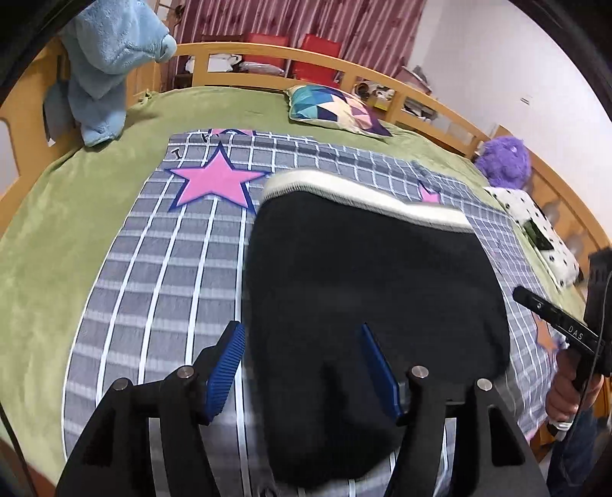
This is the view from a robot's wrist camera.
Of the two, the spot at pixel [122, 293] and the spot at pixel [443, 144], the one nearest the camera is the spot at pixel [122, 293].
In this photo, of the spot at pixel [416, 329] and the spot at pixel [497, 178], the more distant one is the spot at pixel [497, 178].
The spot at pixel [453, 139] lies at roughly 1067mm from the camera.
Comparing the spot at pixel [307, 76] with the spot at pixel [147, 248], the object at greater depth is the spot at pixel [307, 76].
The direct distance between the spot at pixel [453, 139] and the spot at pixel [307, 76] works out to 1364mm.
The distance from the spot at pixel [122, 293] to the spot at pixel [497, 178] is 1660mm.
